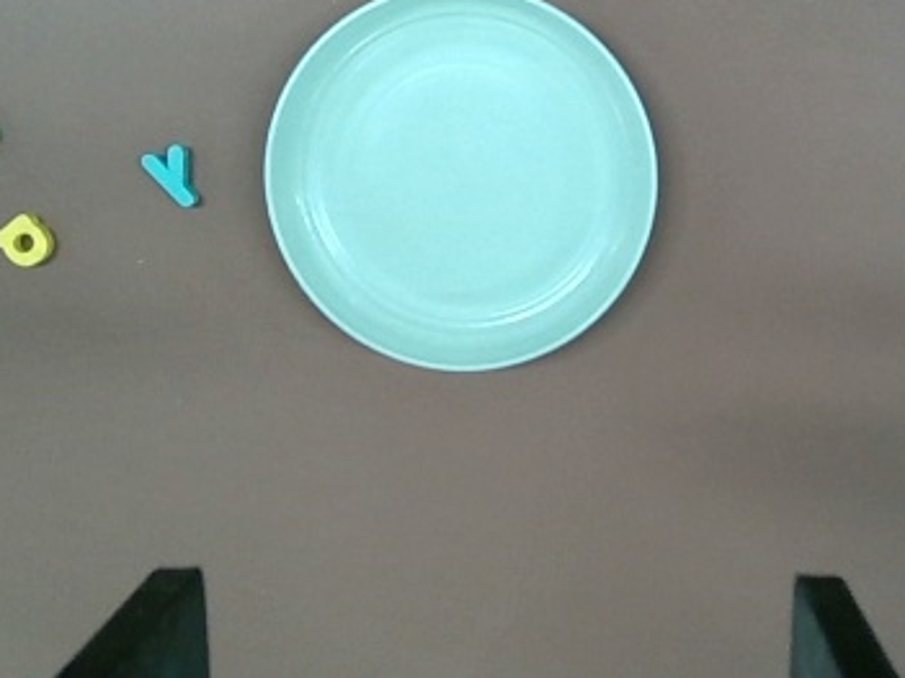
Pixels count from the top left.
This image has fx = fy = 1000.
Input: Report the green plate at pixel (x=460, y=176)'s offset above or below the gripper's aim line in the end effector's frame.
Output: Up: 4.7 cm
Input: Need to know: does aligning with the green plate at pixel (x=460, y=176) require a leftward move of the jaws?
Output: Yes
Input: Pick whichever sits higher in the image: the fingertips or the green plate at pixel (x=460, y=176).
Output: The green plate at pixel (x=460, y=176)
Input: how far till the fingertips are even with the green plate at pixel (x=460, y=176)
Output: 36.9 cm
